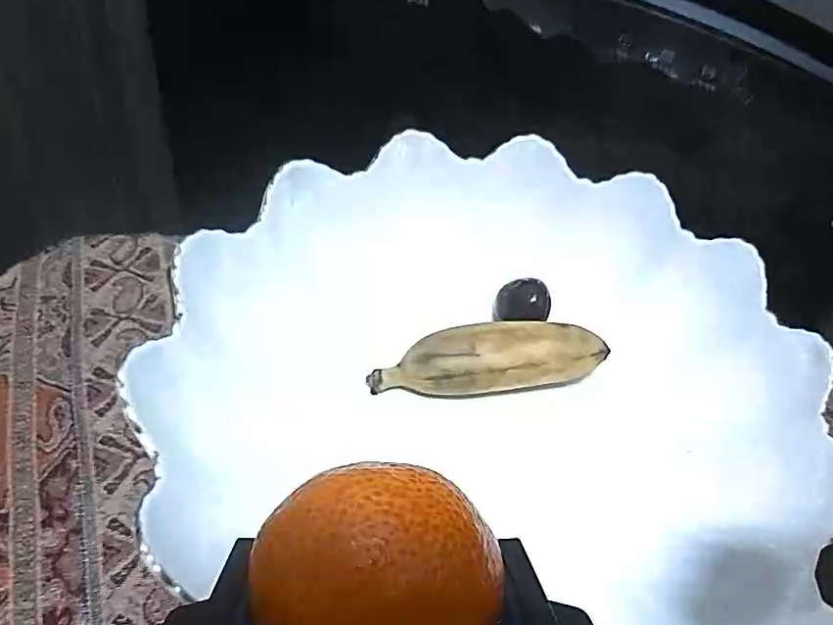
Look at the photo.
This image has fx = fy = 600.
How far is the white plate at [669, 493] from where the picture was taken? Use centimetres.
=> 24.3 centimetres
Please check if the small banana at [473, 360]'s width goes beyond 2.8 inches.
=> No
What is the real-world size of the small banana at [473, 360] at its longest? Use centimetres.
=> 10.6 centimetres
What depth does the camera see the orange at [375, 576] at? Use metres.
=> 0.089 metres
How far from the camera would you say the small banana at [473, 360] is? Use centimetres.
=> 24.9 centimetres
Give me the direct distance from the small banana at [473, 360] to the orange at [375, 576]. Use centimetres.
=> 17.1 centimetres
